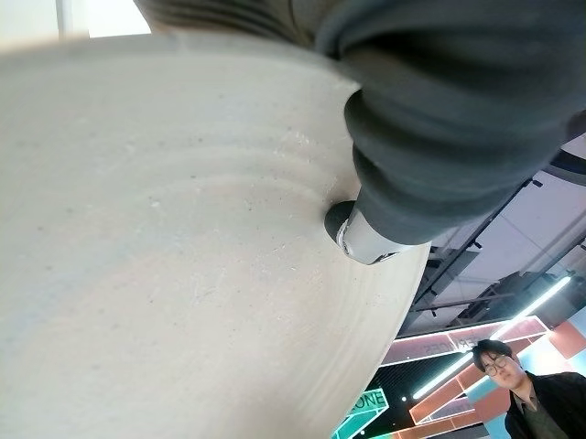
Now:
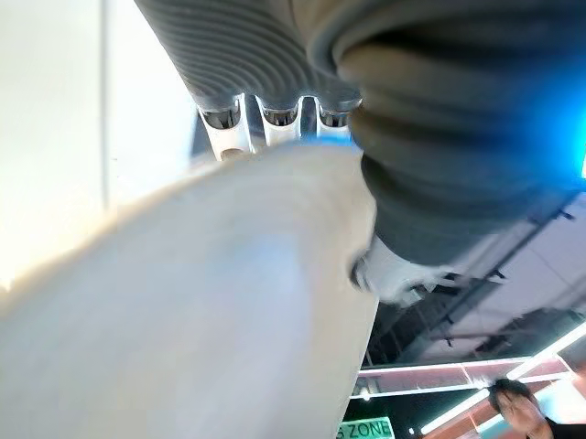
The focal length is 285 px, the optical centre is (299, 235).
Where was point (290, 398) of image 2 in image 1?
[308, 358]
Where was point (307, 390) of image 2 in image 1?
[321, 350]
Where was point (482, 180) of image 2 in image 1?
on the gripper
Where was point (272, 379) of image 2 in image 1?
[291, 342]
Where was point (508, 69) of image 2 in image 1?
on the gripper
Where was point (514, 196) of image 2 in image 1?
on the gripper
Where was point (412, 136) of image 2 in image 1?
on the gripper
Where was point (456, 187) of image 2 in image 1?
on the gripper
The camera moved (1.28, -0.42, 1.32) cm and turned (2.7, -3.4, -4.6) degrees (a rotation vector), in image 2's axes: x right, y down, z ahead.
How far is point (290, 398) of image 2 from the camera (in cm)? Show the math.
Same point in image 1: (308, 358)
Lens distortion: small
Corrected for the turn = (308, 358) rotated by (-2.7, 3.4, 4.6) degrees = (315, 376)
Shift in x = 315 - 290 = 25 px
Pixels from centre = 315 - 299 = 16 px
Depth = (focal length · move right - pixels from centre · move ahead) / shift = (285 · 1.28 - 16 · 1.32) / 25 = (364.8 - 21.12) / 25 = 343.68 / 25 = 13.7 cm
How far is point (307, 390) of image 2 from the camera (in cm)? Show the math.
Same point in image 1: (321, 350)
Lens distortion: small
Corrected for the turn = (321, 350) rotated by (-2.7, 3.4, 4.6) degrees = (329, 369)
Shift in x = 329 - 307 = 22 px
Pixels from centre = 329 - 299 = 30 px
Depth = (focal length · move right - pixels from centre · move ahead) / shift = (285 · 1.28 - 30 · 1.32) / 22 = (364.8 - 39.6) / 22 = 325.2 / 22 = 14.8 cm
